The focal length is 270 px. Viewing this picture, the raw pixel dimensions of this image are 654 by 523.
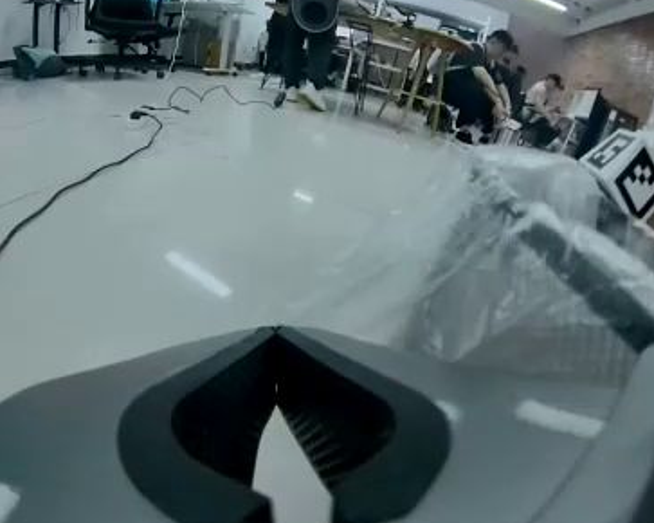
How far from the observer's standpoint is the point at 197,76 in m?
1.888

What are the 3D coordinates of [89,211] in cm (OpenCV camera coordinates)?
(-41.7, -7.0, 36.5)

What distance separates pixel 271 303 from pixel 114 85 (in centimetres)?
176.8

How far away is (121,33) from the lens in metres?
1.111

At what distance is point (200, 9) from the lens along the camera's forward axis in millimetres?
1914

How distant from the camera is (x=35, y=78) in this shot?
933 mm

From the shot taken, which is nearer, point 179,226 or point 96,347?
point 96,347

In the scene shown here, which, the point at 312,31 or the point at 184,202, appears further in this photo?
the point at 312,31

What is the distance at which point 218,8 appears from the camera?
5.797 ft

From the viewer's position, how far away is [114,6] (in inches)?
43.05

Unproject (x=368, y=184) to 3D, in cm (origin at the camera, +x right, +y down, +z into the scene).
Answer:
(13.0, -22.9, 80.9)

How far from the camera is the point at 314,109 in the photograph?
168.7cm

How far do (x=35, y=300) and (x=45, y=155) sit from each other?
499mm

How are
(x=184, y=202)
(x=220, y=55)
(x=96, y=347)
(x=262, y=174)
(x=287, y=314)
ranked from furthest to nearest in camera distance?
1. (x=220, y=55)
2. (x=262, y=174)
3. (x=184, y=202)
4. (x=287, y=314)
5. (x=96, y=347)

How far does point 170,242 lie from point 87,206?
0.194 m

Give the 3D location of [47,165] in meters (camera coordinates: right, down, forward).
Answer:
(-0.646, -0.193, 0.405)

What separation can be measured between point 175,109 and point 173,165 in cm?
63.7

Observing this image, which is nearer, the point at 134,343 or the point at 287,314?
the point at 134,343

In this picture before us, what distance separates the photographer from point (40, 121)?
53.9cm

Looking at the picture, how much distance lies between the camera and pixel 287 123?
3.859 ft

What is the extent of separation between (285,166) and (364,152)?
488 mm

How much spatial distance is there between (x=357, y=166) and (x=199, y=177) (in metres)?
0.560

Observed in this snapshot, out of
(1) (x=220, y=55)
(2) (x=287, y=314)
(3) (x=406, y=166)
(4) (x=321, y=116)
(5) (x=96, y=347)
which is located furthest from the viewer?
(1) (x=220, y=55)
